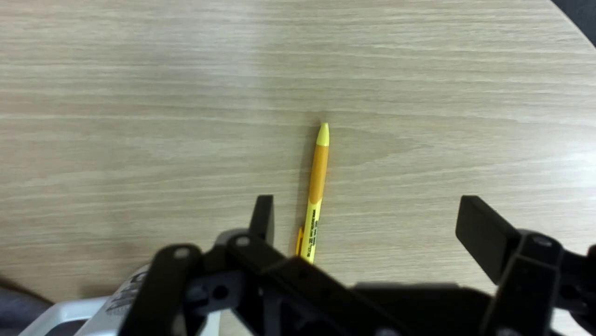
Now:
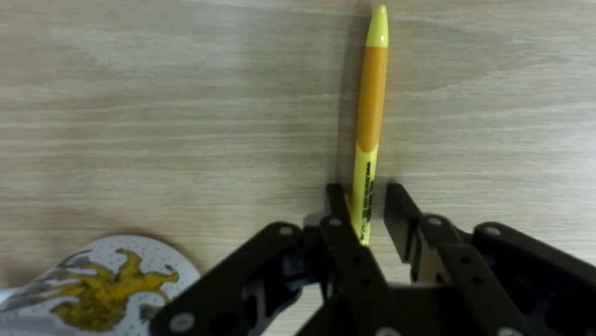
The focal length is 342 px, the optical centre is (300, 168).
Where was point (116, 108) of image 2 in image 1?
[163, 181]
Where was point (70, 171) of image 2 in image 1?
[131, 221]
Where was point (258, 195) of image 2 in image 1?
hidden
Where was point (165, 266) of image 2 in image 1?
hidden
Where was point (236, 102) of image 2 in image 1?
[238, 176]
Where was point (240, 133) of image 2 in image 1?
[240, 193]
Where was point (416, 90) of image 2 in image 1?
[346, 165]
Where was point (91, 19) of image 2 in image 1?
[150, 132]
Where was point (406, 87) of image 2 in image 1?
[340, 163]
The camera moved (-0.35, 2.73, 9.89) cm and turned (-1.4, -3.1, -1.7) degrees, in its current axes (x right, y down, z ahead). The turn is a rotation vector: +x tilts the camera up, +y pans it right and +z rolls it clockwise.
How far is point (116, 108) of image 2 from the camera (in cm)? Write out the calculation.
Match in image 1: (163, 181)
Lens distortion: small
With the camera's turn undone = (163, 181) rotated by (1.4, 3.1, 1.7) degrees = (184, 169)
Shift in x = 184 - 116 = 68 px
Pixels from centre = 184 - 300 = -116 px
Depth = (focal length * move right - pixels from centre * move ahead) / shift = (342 * (-0.35) - (-116) * 9.89) / 68 = (-119.7 - (-1147.24)) / 68 = 1027.54 / 68 = 15.1 cm
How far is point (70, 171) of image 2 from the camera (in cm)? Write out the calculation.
Match in image 1: (131, 221)
Lens distortion: small
With the camera's turn undone = (131, 221) rotated by (1.4, 3.1, 1.7) degrees = (153, 207)
Shift in x = 153 - 70 = 83 px
Pixels from centre = 153 - 300 = -147 px
Depth = (focal length * move right - pixels from centre * move ahead) / shift = (342 * (-0.35) - (-147) * 9.89) / 83 = (-119.7 - (-1453.83)) / 83 = 1334.13 / 83 = 16.1 cm
